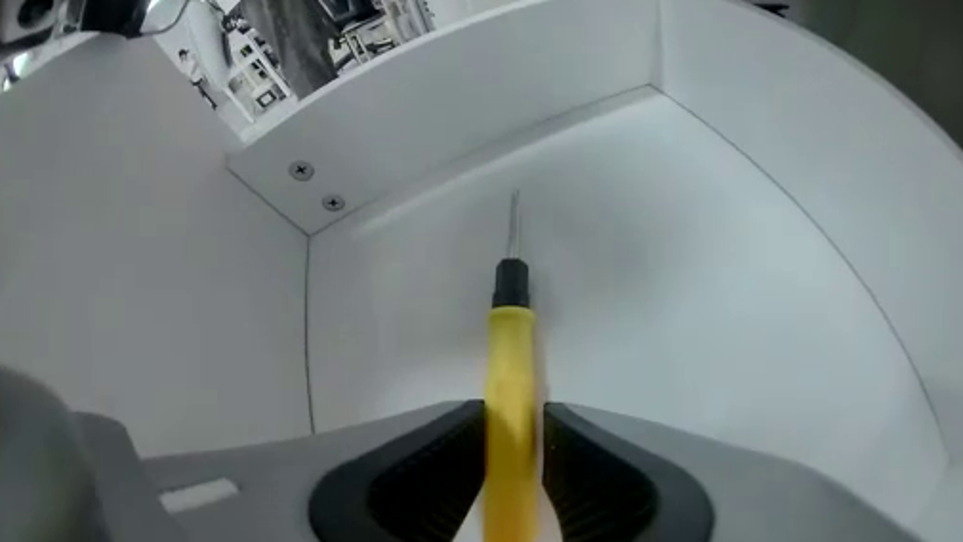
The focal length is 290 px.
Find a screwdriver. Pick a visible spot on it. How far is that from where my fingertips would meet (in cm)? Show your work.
Where the fingertips would meet: at (498, 400), depth ≈ 10.7 cm
Screwdriver: at (512, 462), depth ≈ 9.9 cm
Forward = object depth - fingertip depth = 9.9 - 10.7 = -0.8 cm
Right of the fingertips ≈ 0.6 cm
Down from the fingertips ≈ 2.4 cm
Distance = √(forward² + right² + down²) = √((-0.8)² + 0.6² + 2.4²) = 2.6 cm
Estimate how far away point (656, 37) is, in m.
0.157
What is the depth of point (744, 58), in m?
0.106
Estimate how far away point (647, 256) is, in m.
0.131
